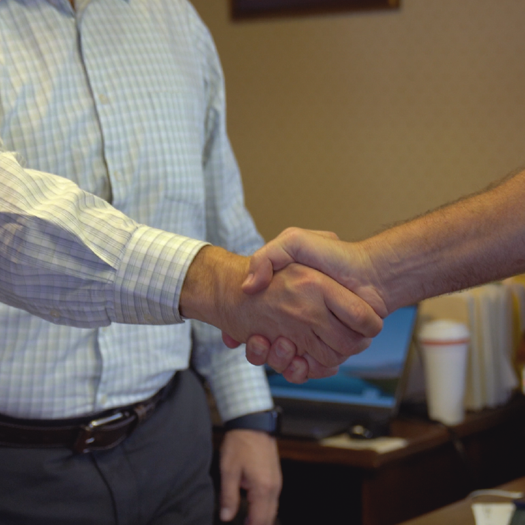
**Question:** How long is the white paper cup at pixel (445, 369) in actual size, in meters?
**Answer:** About 0.18 m

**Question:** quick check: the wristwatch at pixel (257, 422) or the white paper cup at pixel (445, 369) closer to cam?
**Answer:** The wristwatch

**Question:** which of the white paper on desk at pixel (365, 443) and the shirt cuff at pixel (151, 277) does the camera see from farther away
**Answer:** The white paper on desk

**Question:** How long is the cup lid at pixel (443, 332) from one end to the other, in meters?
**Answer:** About 0.08 m

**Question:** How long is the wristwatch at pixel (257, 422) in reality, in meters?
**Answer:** About 0.08 m

